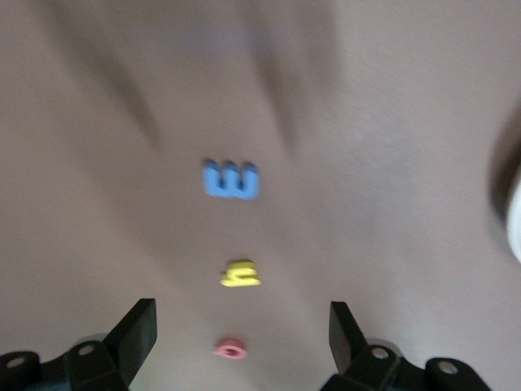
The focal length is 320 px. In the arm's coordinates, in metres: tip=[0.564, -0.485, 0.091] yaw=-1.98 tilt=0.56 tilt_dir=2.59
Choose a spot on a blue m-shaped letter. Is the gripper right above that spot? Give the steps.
Blue m-shaped letter: pixel (225, 185)
Spot straight below the gripper: (260, 204)
Error right in the image ≈ -0.025 m
Error up in the image ≈ 0.018 m
Image right, in the arm's axes = (cos(yaw), sin(yaw)) = (cos(-1.98), sin(-1.98)) = (-0.398, -0.917)
Image up, in the arm's axes = (-sin(yaw), cos(yaw)) = (0.917, -0.398)
Move = error right × image right + error up × image up = -0.025 × (-0.398, -0.917) + 0.018 × (0.917, -0.398) = (0.026, 0.016) m
Target = tip + move = (0.564, -0.485) + (0.026, 0.016) = (0.590, -0.469) m
Length of the move = √(0.026² + 0.016²) = 0.031 m
Lined up (within 0.02 m)? 0.031 ≥ 0.02, so no
